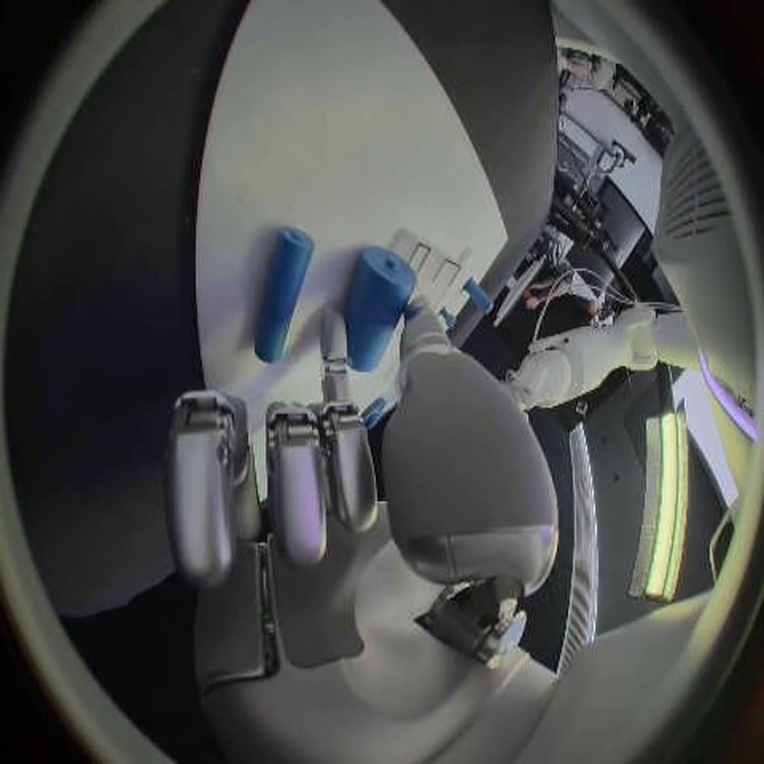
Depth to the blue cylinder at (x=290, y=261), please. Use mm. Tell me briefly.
From where the picture was taken, the blue cylinder at (x=290, y=261) is about 70 mm away.

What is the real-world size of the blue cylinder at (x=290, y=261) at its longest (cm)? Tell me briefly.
Tip to tip, the blue cylinder at (x=290, y=261) measures about 4.9 cm.

